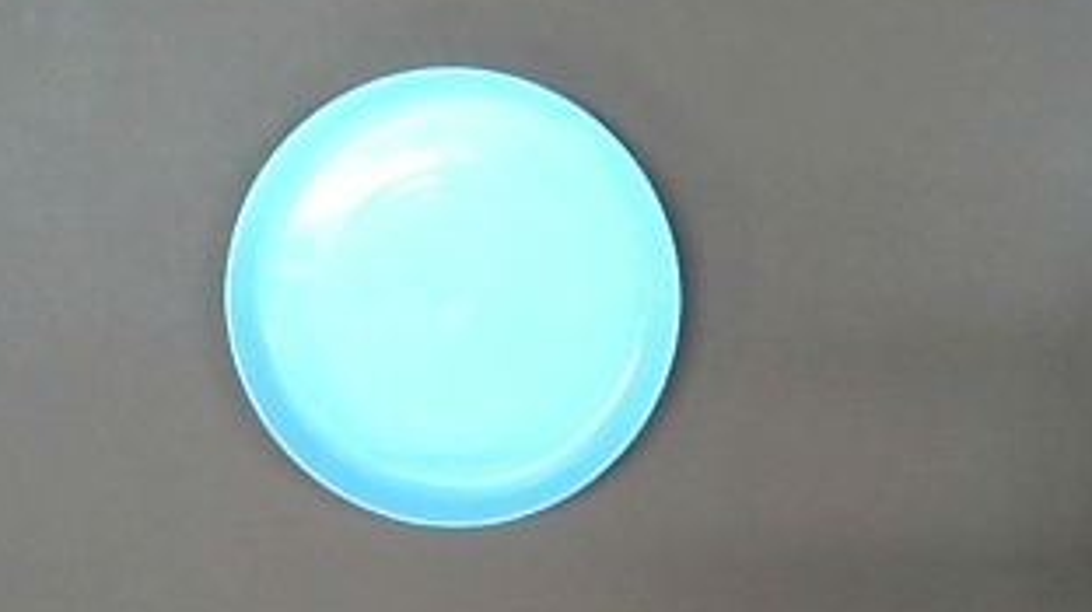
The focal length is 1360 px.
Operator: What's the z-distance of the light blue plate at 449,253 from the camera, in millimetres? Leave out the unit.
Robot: 557
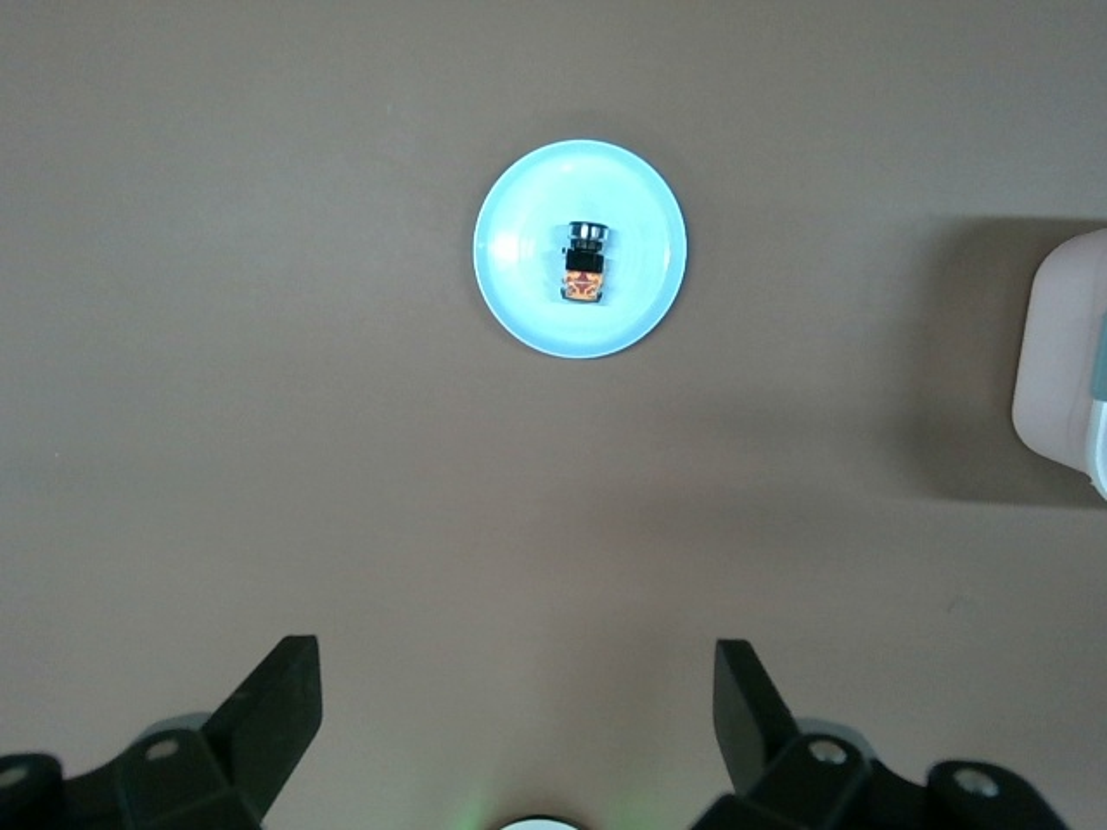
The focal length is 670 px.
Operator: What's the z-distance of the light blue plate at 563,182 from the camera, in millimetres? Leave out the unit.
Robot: 581
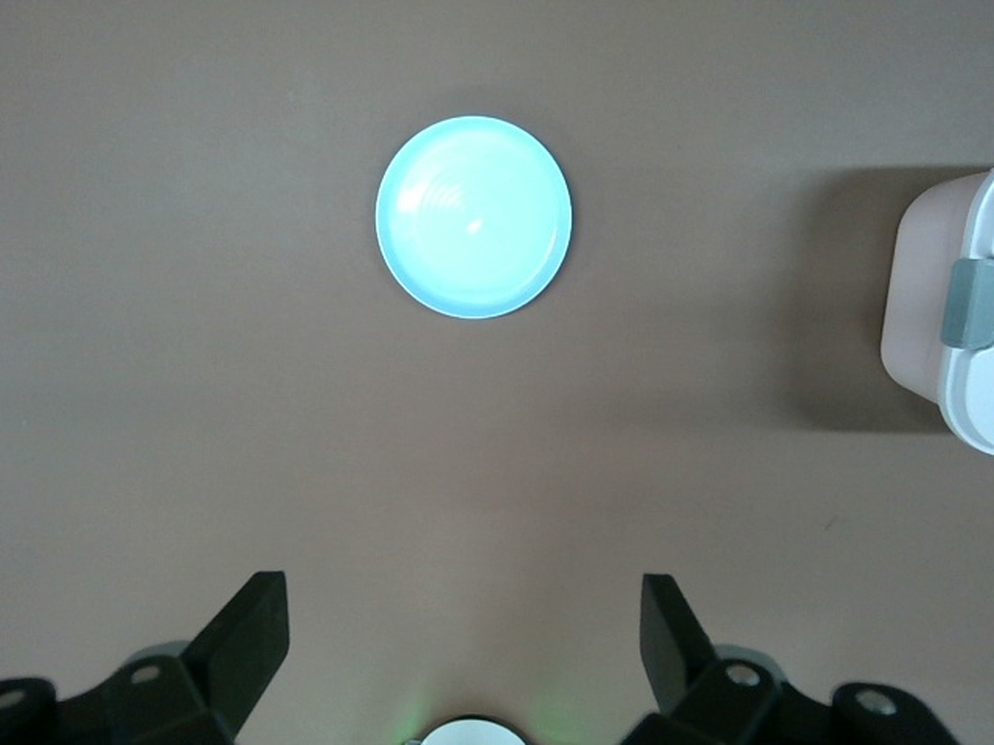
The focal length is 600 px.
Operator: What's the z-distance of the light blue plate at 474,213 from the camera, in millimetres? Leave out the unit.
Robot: 574
